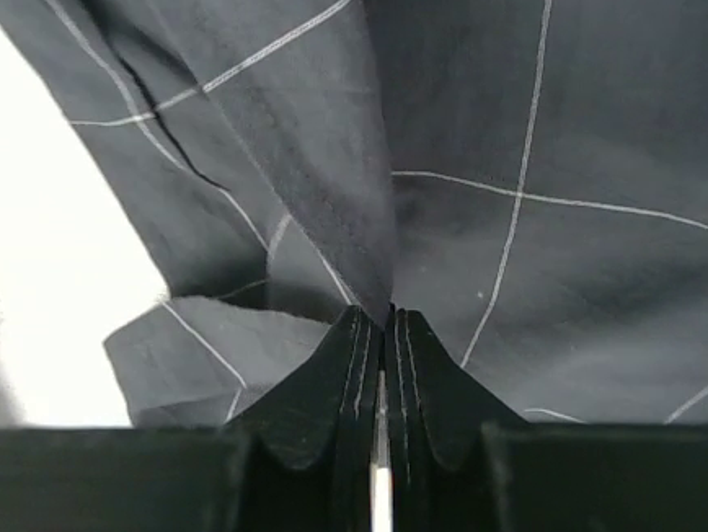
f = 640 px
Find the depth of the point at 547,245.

About 199 mm.

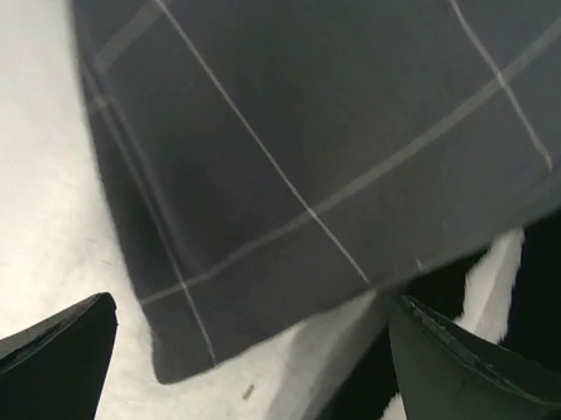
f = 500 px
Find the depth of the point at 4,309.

About 254 mm.

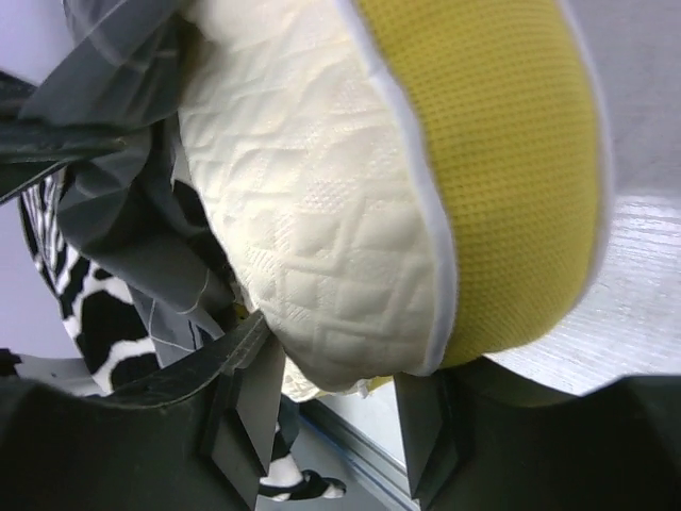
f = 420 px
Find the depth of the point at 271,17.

About 91 mm.

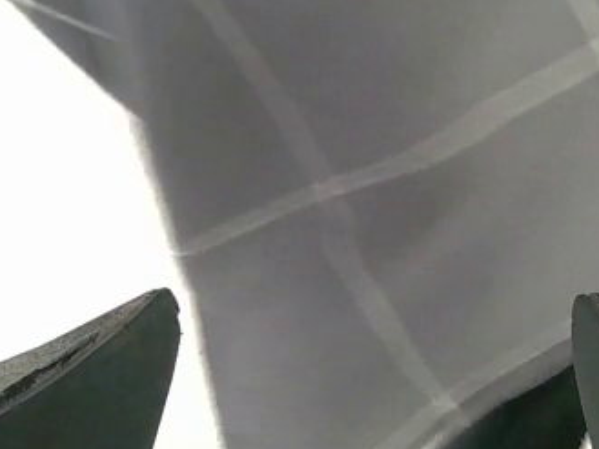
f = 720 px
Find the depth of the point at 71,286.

About 258 mm.

